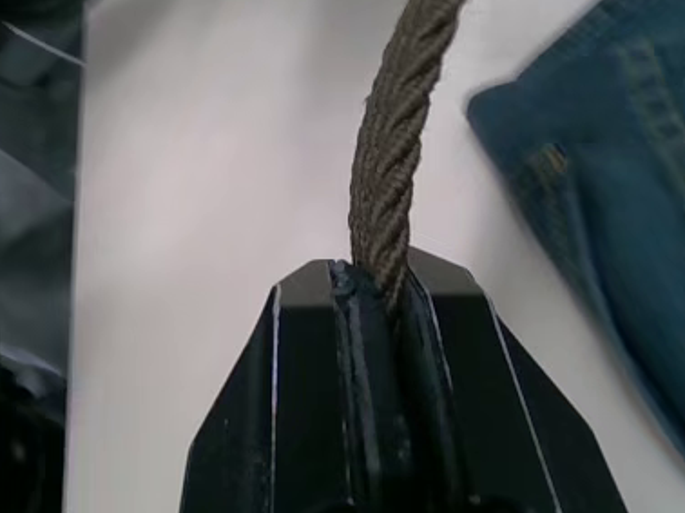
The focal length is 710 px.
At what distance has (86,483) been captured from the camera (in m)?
0.303

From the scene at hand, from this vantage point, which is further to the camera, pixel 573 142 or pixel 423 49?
pixel 573 142

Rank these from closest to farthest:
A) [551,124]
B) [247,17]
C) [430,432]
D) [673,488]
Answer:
[430,432]
[673,488]
[551,124]
[247,17]

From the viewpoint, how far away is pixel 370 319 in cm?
7.4

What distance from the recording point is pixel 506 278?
0.821 feet

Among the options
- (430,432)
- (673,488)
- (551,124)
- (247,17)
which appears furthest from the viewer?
(247,17)

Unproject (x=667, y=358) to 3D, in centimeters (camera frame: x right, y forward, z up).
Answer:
(9.6, 21.0, -3.0)

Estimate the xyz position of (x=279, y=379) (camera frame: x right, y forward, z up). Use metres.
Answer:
(-0.006, 0.066, -0.011)

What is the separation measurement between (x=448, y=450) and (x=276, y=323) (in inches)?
0.84

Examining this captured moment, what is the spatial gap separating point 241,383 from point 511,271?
0.195m

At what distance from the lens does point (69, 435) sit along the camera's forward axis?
1.050 feet

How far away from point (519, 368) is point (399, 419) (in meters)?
0.013

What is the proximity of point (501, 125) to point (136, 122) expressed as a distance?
225mm

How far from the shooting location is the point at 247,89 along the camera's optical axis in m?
0.368

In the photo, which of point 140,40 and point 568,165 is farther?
point 140,40

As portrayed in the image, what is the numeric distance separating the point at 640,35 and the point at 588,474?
24.2 cm

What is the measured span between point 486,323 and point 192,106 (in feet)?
1.112

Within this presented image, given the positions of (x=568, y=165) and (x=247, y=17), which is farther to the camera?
(x=247, y=17)

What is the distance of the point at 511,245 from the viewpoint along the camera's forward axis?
25.5 centimetres

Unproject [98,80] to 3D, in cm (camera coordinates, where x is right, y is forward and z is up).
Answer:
(-15.9, 45.3, 11.5)

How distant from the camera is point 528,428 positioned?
0.207ft

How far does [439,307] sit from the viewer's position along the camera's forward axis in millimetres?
72

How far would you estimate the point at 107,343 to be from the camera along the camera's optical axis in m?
0.329
